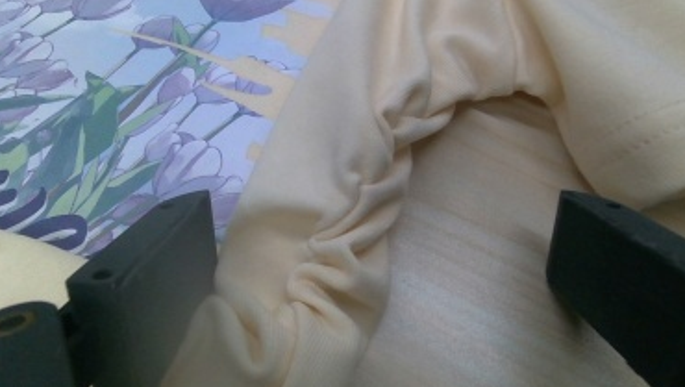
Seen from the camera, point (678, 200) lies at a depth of 0.107 meters.
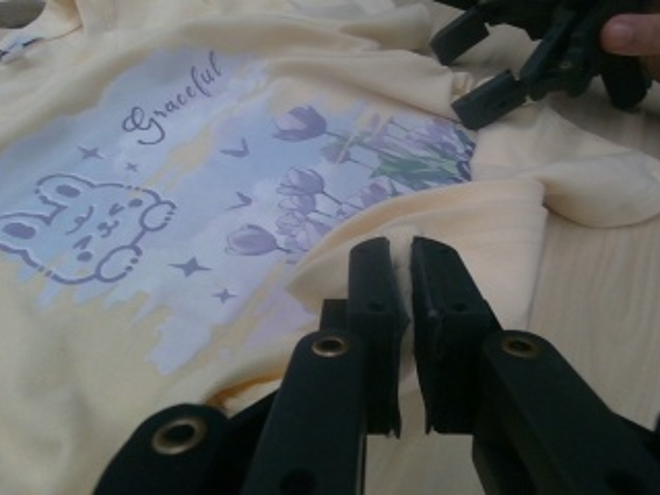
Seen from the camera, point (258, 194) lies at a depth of 0.233 meters.
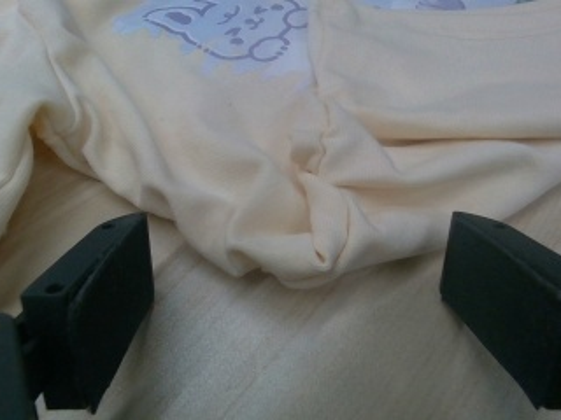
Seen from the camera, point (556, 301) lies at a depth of 0.063 meters.
